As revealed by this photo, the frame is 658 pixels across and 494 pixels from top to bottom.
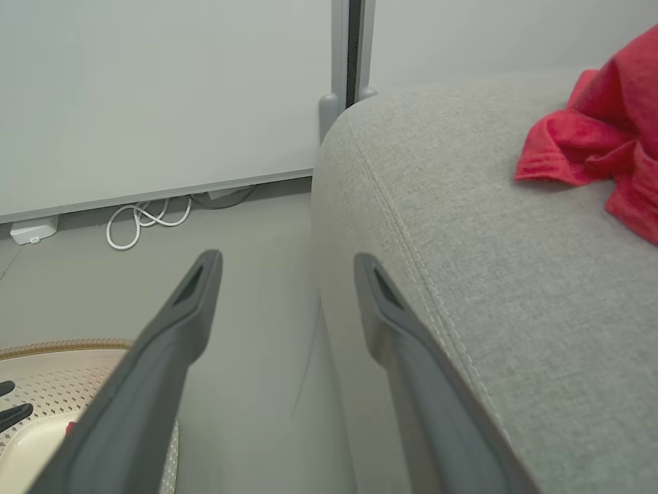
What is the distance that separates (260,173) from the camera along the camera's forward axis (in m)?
0.737

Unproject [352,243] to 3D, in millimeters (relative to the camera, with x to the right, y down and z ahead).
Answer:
(18, -2, 270)

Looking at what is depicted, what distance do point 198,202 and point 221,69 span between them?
0.331 m

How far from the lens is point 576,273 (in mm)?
175

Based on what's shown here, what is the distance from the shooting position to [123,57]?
0.516 meters

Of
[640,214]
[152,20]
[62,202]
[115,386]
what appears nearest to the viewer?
[115,386]

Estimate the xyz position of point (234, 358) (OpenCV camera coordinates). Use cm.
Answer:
(-15.2, 17.8, 51.9)

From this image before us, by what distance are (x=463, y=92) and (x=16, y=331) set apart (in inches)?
31.12

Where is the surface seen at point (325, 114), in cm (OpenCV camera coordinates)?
(-1.0, -26.7, 67.5)

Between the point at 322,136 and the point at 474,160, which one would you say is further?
the point at 322,136

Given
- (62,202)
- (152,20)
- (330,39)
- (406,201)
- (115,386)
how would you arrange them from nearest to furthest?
(115,386) < (406,201) < (152,20) < (330,39) < (62,202)

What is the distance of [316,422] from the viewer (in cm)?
45.8

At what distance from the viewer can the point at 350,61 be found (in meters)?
0.626

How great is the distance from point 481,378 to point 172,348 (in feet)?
0.463

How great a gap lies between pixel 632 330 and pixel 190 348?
180mm

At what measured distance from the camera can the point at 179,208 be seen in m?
0.779

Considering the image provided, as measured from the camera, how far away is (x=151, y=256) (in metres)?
0.672

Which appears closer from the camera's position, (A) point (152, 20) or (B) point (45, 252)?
(A) point (152, 20)

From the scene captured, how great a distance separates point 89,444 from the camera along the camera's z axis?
0.164 feet

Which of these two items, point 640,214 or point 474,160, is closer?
point 640,214

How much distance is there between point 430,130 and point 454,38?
1.536 ft

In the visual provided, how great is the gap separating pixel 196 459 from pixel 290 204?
541 millimetres

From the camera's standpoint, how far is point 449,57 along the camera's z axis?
0.656 m
